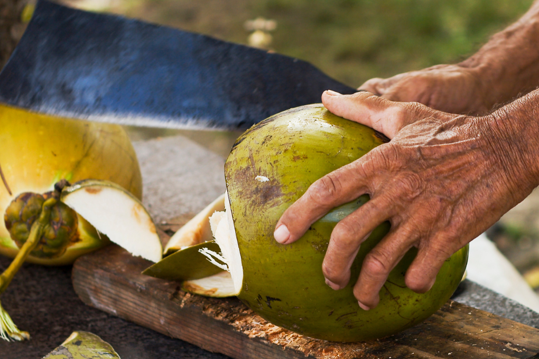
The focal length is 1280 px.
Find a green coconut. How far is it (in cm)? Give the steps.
Position in the image: (300, 261)
Edge pixels: (250, 129), (375, 338)
Apparent span = √((375 - 250)² + (338 - 129)²) = 244 px
Real span ≈ 18.6 cm
Distance = focal length · real span / apparent span = 1280 · 18.6 / 244 = 97.6 cm
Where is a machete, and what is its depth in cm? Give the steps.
Position in the image: (147, 74)
Edge pixels: (7, 62), (351, 92)
Apparent span = √((351 - 7)² + (92 - 62)²) = 345 px
Real span ≈ 30.7 cm
Distance = focal length · real span / apparent span = 1280 · 30.7 / 345 = 113.9 cm
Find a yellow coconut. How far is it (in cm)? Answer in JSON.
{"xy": [30, 176], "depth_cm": 116.2}
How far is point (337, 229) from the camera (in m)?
0.921
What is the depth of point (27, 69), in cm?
113.0
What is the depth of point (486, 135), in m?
0.950
